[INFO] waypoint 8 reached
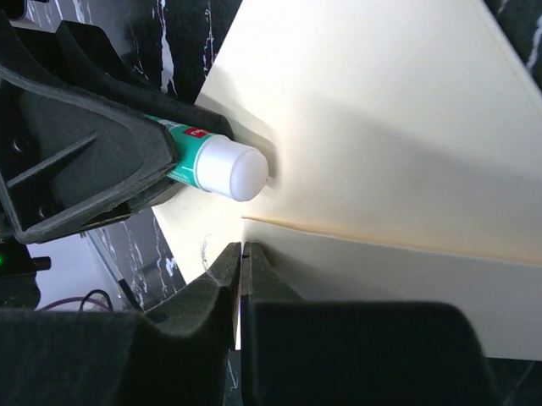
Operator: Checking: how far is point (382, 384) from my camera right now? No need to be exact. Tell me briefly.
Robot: It's 3 cm away.
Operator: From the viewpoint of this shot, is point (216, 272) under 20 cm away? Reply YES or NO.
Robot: YES
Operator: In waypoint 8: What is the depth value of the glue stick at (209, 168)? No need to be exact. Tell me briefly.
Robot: The depth is 11 cm.
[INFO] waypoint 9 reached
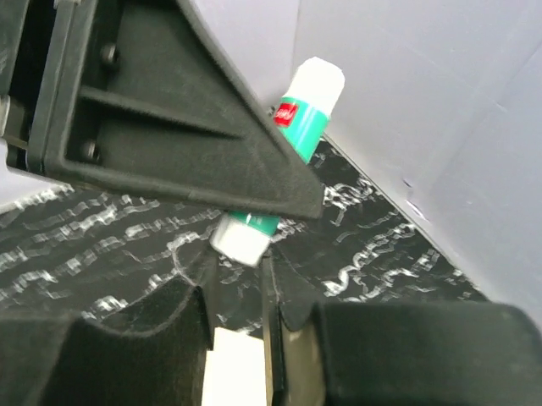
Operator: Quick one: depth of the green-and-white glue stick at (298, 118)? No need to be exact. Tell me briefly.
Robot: Estimated at 13 cm.
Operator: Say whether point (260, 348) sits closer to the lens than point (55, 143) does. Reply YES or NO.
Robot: NO
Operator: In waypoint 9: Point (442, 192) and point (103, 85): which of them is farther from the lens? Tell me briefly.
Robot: Point (442, 192) lies farther out.
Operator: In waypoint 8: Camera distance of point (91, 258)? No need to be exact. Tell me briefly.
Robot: Looks like 73 cm.
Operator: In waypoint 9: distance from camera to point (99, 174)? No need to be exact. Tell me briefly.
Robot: The camera is 10 cm from point (99, 174).
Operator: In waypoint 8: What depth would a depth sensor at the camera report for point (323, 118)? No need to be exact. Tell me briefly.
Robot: Close to 10 cm.
